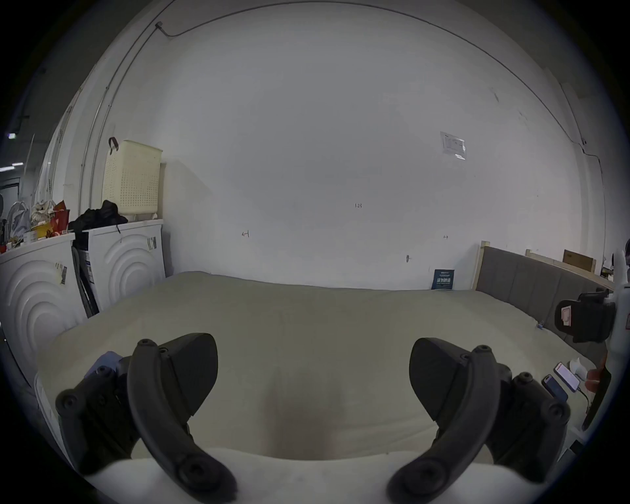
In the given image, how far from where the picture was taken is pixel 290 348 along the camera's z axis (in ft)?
1.60

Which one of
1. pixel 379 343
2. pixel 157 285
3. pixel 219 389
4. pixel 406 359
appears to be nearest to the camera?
pixel 219 389

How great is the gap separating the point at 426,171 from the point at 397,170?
0.663 ft

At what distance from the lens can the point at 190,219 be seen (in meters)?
1.04

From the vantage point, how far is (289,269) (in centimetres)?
106.8

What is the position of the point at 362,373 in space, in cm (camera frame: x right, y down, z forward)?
(12.1, 30.9, 40.1)

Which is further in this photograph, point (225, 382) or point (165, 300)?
point (165, 300)

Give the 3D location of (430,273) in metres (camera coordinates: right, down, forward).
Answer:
(0.744, 0.137, 1.052)

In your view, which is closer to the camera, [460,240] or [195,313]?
[195,313]

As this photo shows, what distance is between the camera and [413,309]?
75.9 cm

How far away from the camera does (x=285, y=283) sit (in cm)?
109.2

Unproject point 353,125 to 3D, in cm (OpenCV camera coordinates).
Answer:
(22.1, -73.5, 89.8)

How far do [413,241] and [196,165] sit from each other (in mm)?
1459

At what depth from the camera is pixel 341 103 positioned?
0.87 metres

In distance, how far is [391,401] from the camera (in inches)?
11.97

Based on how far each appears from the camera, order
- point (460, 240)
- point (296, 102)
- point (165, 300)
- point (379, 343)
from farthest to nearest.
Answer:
point (460, 240) > point (296, 102) > point (165, 300) > point (379, 343)

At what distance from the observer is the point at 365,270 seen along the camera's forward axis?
1.06 m

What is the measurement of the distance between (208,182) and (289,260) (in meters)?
0.71

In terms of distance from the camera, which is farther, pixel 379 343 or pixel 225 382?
pixel 379 343

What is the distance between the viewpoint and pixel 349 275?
1.06 meters

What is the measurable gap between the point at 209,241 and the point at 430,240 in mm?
1387

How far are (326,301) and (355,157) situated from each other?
0.79 metres

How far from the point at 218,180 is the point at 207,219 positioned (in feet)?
0.82
